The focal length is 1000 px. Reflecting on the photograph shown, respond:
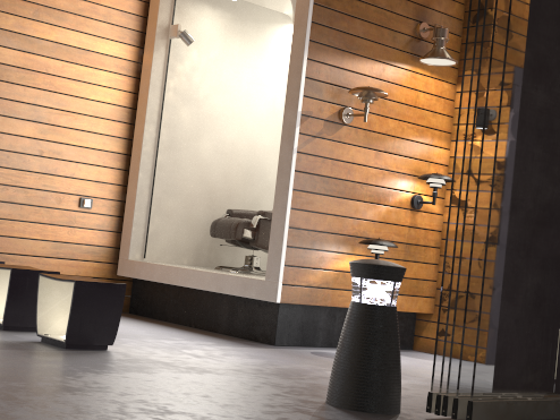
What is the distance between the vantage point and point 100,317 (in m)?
5.68

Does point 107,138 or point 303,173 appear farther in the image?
point 107,138

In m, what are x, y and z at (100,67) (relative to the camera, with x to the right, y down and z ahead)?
(-1.51, -1.20, 8.32)

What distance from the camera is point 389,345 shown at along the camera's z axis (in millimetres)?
4662

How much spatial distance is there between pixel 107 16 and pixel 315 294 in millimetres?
3016

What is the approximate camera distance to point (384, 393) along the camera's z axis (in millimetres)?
4621

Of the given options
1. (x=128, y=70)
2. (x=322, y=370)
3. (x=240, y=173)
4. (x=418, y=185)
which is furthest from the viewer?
(x=240, y=173)

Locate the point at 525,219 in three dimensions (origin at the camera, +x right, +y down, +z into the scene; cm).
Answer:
(114, 4, 473)

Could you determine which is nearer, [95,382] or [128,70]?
[95,382]

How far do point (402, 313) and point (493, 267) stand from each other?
144 inches

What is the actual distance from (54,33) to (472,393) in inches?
194

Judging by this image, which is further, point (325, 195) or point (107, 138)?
point (107, 138)

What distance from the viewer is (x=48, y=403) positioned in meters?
3.83

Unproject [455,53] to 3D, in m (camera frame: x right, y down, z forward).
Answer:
(1.42, -1.27, 8.23)

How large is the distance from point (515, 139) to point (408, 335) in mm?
3846

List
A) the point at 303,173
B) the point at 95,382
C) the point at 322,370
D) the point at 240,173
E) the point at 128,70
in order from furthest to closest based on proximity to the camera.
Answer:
the point at 240,173 > the point at 128,70 > the point at 303,173 > the point at 322,370 > the point at 95,382

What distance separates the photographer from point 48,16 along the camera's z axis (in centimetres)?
796

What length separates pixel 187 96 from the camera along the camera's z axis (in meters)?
8.73

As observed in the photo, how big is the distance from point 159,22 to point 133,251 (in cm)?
197

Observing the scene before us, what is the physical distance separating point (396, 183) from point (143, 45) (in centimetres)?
254

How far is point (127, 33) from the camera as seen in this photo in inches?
334

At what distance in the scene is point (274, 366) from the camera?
19.7 ft

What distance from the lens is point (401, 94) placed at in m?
7.81
